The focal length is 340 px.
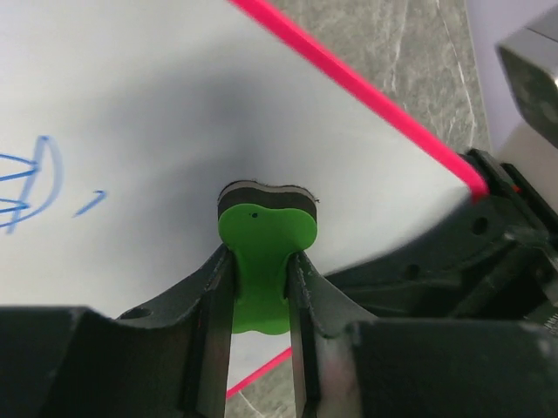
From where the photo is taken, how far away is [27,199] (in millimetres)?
146

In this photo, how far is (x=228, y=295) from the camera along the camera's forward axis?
11.5 centimetres

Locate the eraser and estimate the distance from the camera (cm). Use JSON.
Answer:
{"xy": [261, 252], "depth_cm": 13.1}

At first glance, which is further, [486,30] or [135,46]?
[486,30]

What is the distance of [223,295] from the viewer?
10.3cm

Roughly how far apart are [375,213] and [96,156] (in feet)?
0.384

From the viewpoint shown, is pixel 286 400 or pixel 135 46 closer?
pixel 135 46

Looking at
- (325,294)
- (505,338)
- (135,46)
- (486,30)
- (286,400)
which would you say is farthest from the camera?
(486,30)

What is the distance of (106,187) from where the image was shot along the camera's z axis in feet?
0.475

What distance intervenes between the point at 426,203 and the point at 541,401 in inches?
4.69

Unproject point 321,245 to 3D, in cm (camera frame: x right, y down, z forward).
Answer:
(2.0, 1.5, 15.4)

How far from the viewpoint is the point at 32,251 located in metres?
0.160

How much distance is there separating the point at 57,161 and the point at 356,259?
0.135 meters

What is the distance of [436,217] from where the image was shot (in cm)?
14.4

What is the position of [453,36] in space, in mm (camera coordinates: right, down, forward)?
(248, -246, 474)

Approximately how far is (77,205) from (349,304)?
128 millimetres

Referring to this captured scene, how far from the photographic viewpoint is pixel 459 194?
13.8cm

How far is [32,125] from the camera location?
0.129 meters
